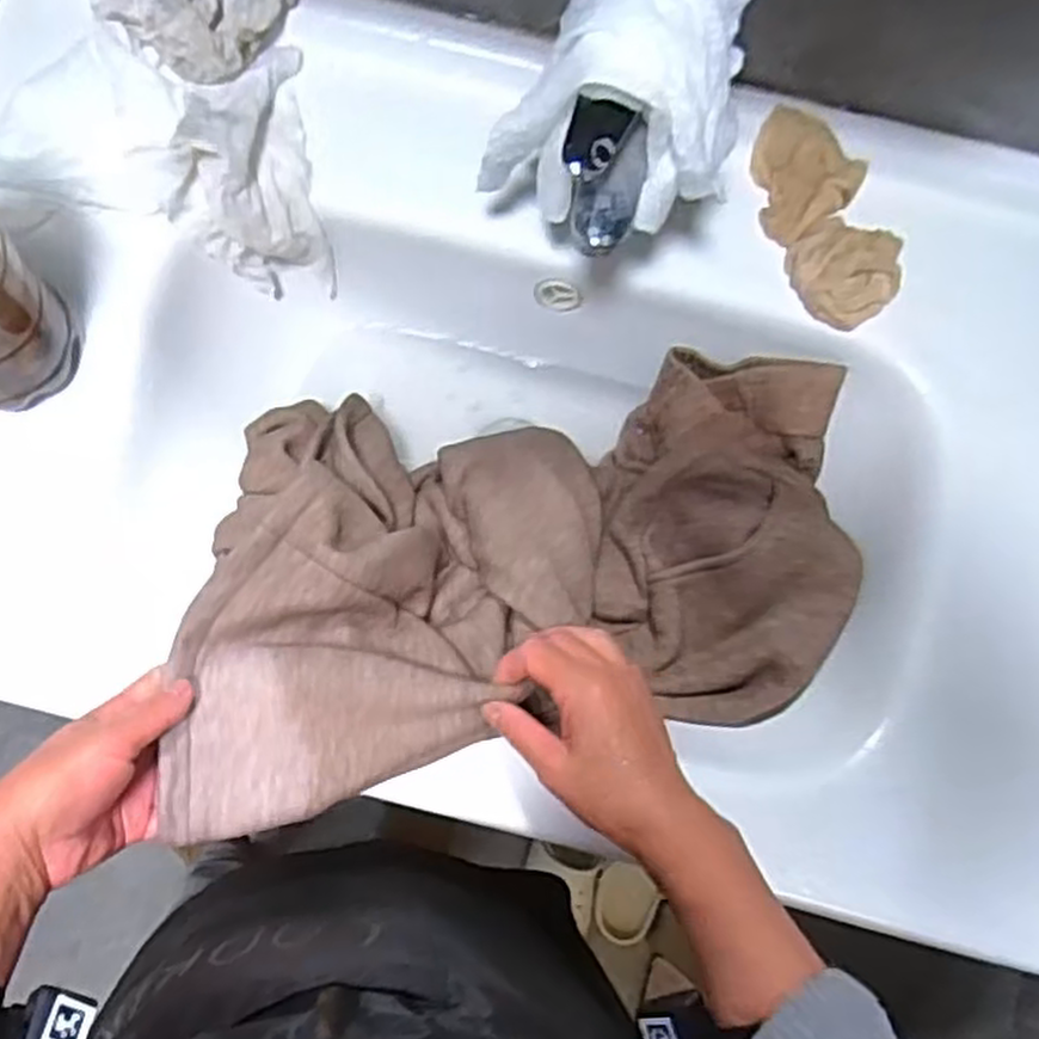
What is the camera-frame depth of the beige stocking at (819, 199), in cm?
54.8
